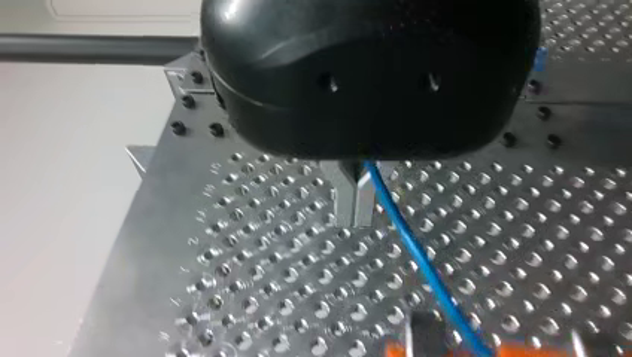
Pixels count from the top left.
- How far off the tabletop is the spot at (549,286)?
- 0 mm
